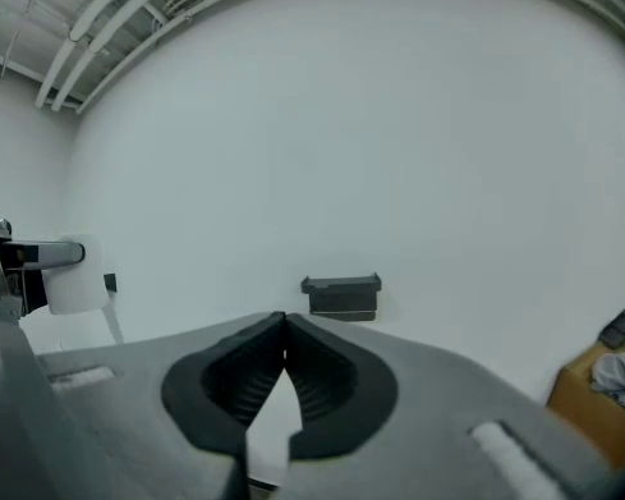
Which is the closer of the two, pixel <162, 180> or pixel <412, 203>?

Between pixel <412, 203> and pixel <162, 180>, the nearer to the camera turns out to be pixel <412, 203>.

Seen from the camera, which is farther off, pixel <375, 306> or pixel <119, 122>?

Given pixel <375, 306> and pixel <119, 122>, the farther one from the lens is pixel <119, 122>.

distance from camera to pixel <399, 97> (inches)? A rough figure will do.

The range from the camera to pixel <399, 97> is 17 inches.

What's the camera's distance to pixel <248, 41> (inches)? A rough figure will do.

Pixel <248, 41> lies at roughly 19 inches from the camera.

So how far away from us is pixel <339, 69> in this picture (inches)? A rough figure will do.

The range from the camera to pixel <339, 69> is 18 inches.

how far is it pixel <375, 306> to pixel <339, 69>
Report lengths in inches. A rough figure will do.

Straight-line distance, pixel <375, 306> to pixel <339, 69>: 28 inches.

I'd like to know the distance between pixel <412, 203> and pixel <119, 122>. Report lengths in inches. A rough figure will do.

The segment joining pixel <412, 203> and pixel <119, 122> has a length of 62 inches.

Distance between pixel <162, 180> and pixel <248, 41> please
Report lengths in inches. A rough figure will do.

Going straight from pixel <162, 180> to pixel <248, 41> covers 28 inches.

